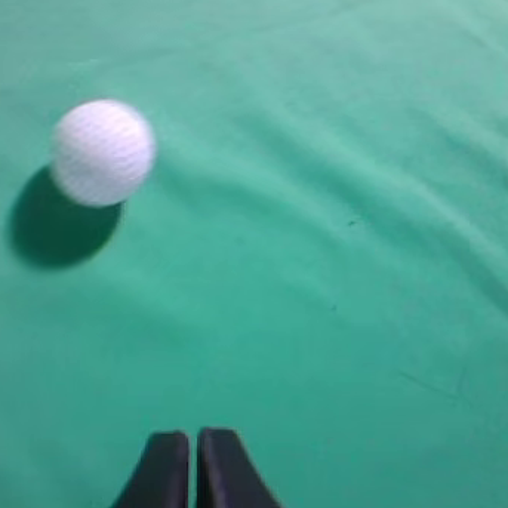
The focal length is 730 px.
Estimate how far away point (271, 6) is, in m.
0.354
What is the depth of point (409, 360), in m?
0.313
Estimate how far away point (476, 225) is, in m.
0.340
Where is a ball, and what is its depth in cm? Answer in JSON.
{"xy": [104, 141], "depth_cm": 27.3}
